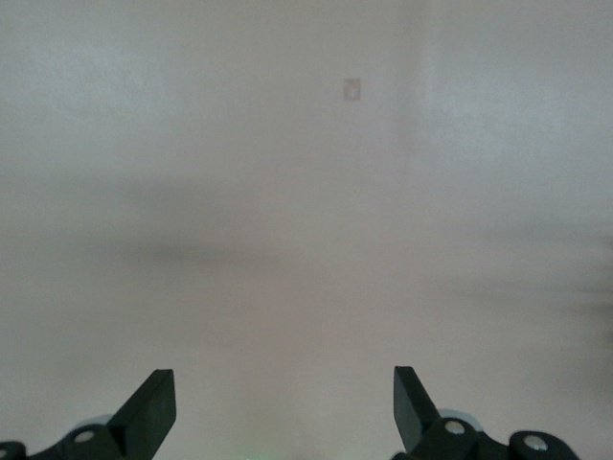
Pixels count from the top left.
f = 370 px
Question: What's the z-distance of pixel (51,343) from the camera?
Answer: 23.8 inches.

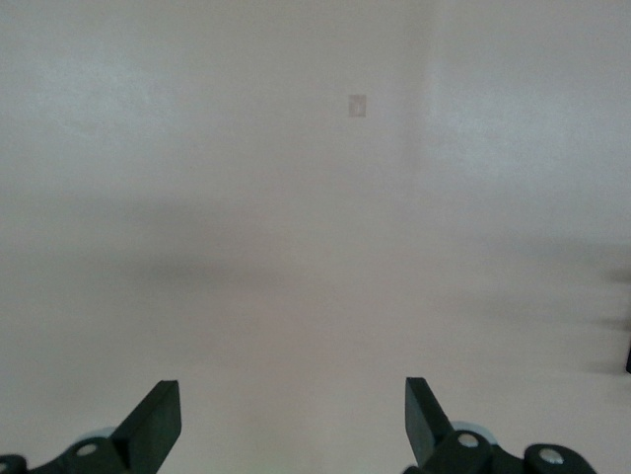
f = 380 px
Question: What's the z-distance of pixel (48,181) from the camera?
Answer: 21.9 inches.

